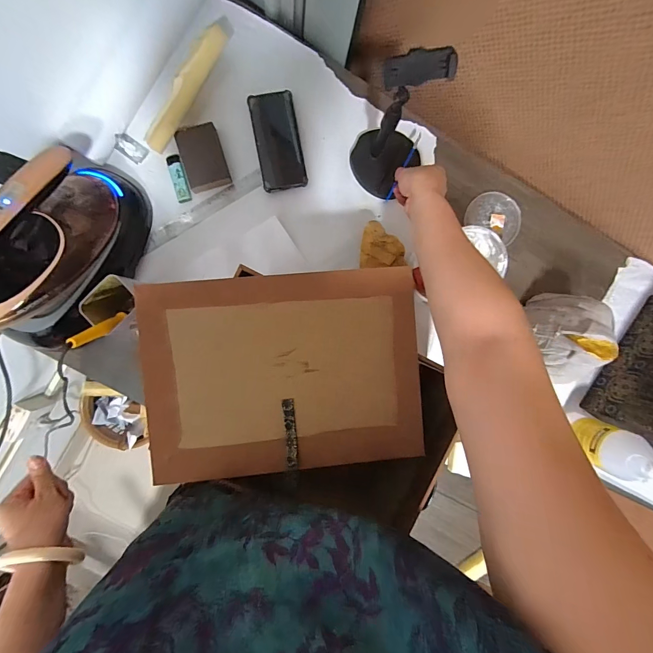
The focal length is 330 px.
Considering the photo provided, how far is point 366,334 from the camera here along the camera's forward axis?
42.1 centimetres

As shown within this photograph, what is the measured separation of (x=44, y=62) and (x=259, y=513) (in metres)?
0.708

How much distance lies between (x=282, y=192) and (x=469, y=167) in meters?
0.343

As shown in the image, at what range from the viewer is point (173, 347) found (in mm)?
400

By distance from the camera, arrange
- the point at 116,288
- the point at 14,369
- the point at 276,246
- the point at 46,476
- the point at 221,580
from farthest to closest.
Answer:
the point at 14,369 → the point at 276,246 → the point at 116,288 → the point at 46,476 → the point at 221,580

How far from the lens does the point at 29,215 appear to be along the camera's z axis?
0.421 meters

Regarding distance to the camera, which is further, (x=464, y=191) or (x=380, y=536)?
(x=464, y=191)

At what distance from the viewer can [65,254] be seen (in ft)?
1.558

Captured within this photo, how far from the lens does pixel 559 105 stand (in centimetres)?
50.3

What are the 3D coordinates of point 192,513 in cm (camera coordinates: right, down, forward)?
(-13.5, 18.9, 33.7)

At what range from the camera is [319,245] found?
23.31 inches

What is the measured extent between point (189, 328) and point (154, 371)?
0.064 m

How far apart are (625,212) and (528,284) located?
20.5 centimetres

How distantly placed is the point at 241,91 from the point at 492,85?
419 millimetres

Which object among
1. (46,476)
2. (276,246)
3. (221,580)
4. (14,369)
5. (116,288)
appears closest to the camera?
(221,580)

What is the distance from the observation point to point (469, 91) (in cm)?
57.1

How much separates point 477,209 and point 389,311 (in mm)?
355

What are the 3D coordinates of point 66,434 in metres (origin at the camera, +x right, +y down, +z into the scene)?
(-0.879, 0.364, 1.130)

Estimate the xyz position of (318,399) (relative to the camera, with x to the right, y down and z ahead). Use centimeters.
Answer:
(-1.0, 9.1, 42.0)

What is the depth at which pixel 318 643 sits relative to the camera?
18.9 centimetres

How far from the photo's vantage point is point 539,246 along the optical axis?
62.7 centimetres

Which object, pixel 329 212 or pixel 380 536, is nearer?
pixel 380 536
